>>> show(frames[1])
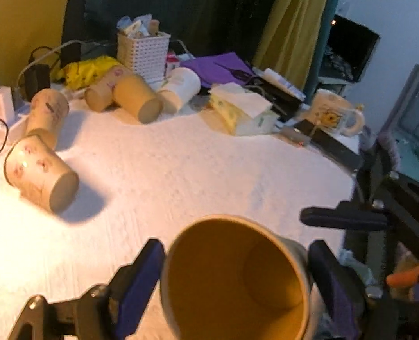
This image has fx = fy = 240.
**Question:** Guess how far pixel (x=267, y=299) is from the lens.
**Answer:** 4.9 inches

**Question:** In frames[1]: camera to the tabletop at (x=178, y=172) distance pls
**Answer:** 13.0 inches

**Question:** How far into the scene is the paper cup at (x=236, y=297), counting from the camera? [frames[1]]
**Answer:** 4.9 inches

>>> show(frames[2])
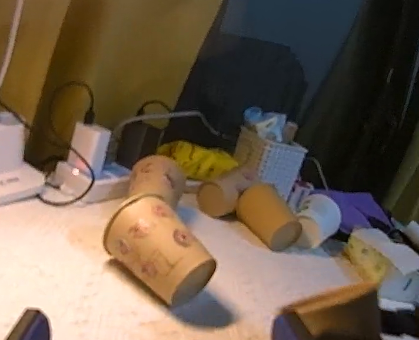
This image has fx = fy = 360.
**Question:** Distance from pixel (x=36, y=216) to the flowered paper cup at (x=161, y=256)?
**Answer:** 6.2 inches

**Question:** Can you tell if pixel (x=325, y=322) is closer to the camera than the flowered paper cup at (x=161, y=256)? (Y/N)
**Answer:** Y

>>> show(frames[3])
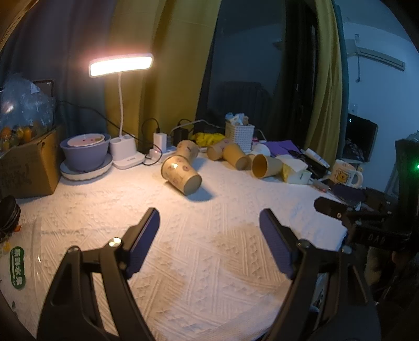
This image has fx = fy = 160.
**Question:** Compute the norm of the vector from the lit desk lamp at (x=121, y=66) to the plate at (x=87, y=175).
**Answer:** 11.1 inches

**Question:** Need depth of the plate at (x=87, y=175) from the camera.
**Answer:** 12.9 inches

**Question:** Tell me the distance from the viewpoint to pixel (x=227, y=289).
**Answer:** 6.6 inches

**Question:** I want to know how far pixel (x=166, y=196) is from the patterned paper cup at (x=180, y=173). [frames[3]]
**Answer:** 2.4 inches

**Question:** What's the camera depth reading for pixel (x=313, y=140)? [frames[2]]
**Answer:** 47.8 inches

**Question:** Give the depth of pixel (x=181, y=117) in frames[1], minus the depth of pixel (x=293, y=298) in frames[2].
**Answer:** 3.0 inches

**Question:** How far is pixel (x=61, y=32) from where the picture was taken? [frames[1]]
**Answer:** 14.2 inches

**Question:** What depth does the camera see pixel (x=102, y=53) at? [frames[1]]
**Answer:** 19.8 inches

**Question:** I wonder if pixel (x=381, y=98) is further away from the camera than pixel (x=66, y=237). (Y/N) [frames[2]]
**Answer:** Y

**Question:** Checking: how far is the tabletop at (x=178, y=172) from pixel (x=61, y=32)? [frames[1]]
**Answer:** 15.5 inches

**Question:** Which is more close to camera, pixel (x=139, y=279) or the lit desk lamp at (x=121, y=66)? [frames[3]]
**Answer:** Pixel (x=139, y=279)

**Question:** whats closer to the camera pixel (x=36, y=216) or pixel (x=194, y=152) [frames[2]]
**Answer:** Pixel (x=36, y=216)

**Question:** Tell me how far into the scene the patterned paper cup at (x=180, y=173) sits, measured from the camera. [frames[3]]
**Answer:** 13.6 inches

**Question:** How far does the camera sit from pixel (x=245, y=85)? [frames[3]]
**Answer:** 32.6 inches

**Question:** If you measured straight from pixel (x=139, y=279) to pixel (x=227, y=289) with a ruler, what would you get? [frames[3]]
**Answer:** 4.6 inches

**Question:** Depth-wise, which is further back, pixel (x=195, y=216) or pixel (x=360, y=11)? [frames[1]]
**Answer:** Pixel (x=360, y=11)

